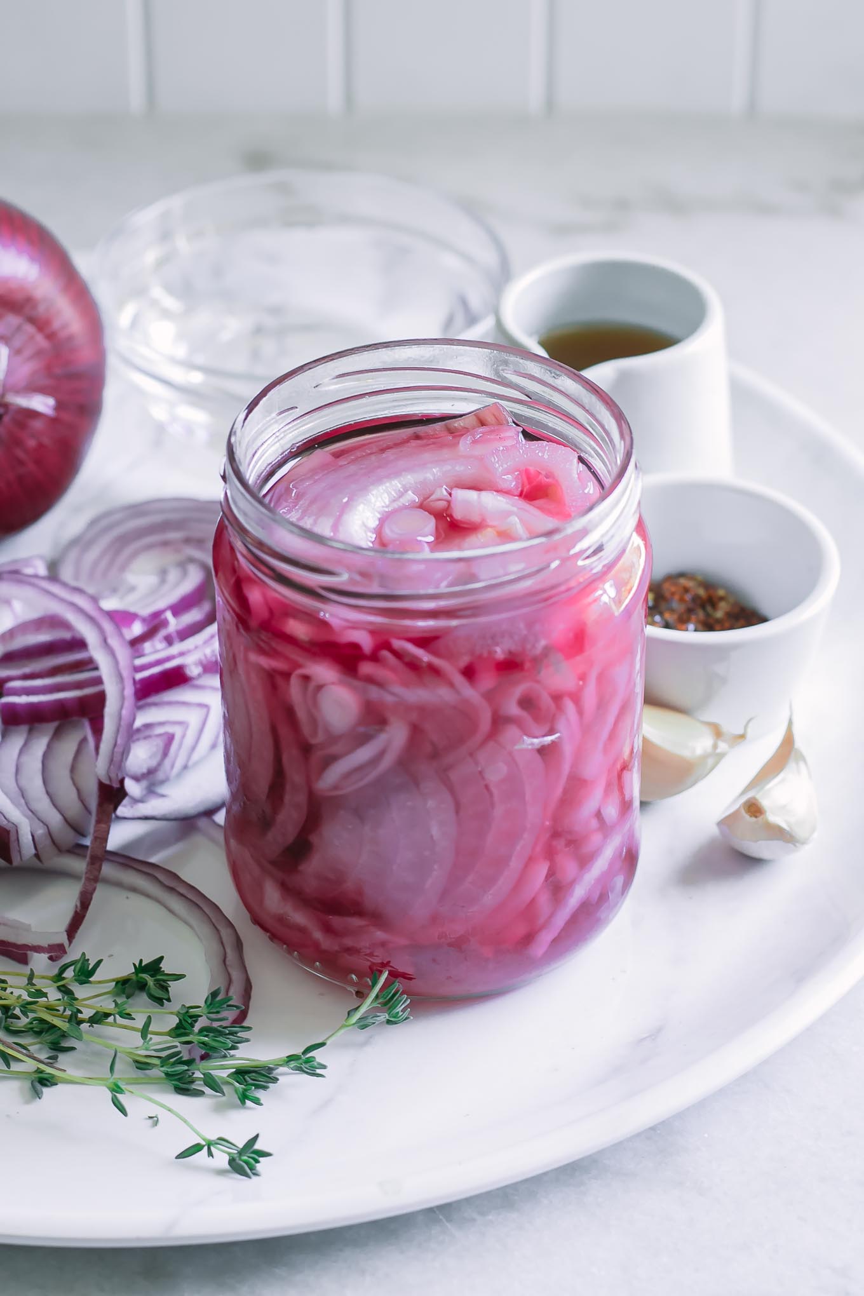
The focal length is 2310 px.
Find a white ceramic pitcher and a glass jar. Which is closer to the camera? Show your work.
White ceramic pitcher: pixel (640, 382), depth ≈ 53.7 cm
Glass jar: pixel (432, 694), depth ≈ 41.3 cm
Compare the depths: 41.3 < 53.7
Answer: glass jar
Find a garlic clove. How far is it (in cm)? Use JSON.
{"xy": [774, 806], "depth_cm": 48.0}
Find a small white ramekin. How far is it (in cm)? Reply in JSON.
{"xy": [756, 577], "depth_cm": 52.7}
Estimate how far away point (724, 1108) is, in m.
0.450
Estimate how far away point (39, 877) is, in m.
0.487
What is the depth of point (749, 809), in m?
0.481
